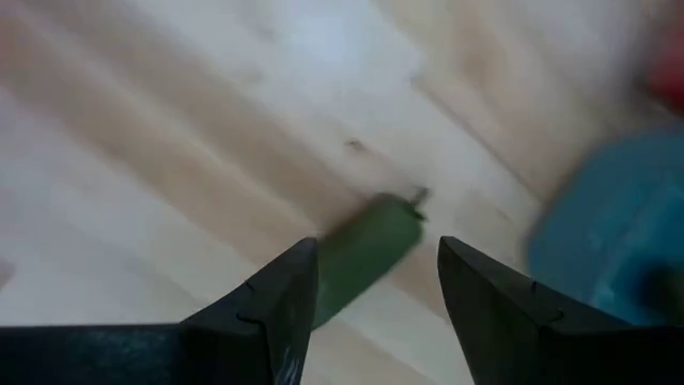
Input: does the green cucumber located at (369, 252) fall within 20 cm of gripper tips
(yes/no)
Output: Yes
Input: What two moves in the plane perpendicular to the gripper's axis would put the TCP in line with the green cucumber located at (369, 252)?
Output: Right: 0.3 cm and down: 4.9 cm
